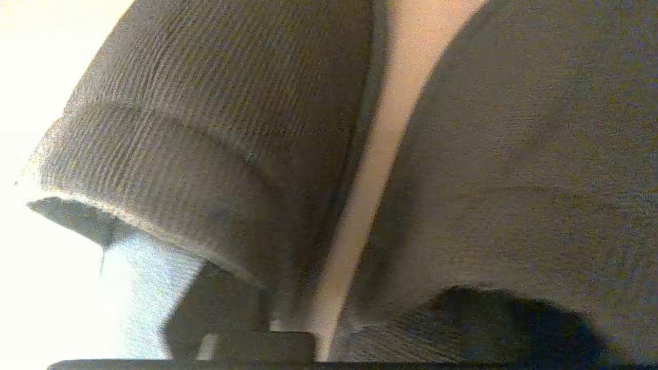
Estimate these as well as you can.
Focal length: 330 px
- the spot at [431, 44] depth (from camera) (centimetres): 13.0
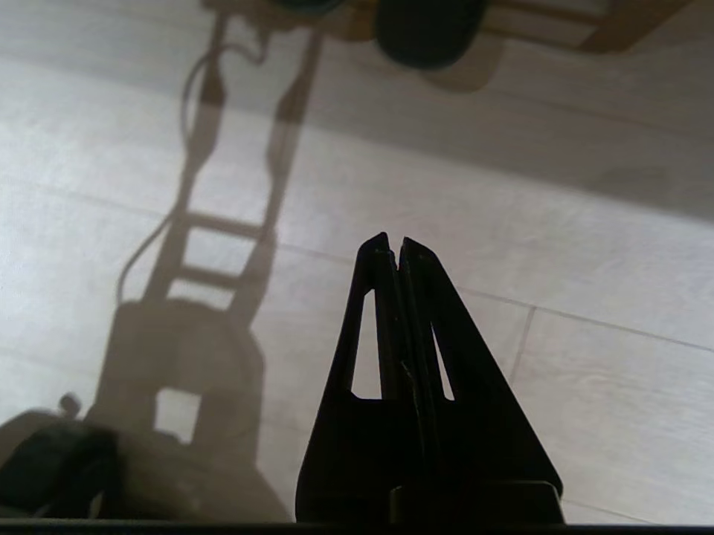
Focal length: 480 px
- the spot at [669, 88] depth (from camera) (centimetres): 44.7
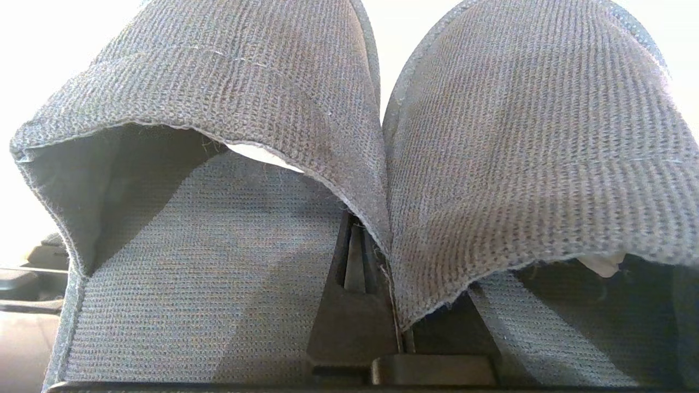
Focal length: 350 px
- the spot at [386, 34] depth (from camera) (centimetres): 45.7
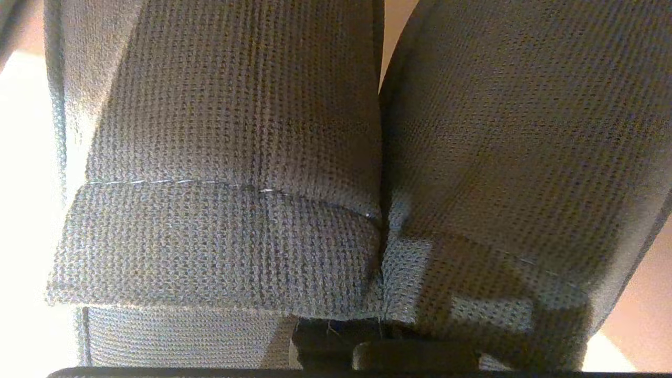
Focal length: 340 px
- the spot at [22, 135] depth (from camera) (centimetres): 20.4
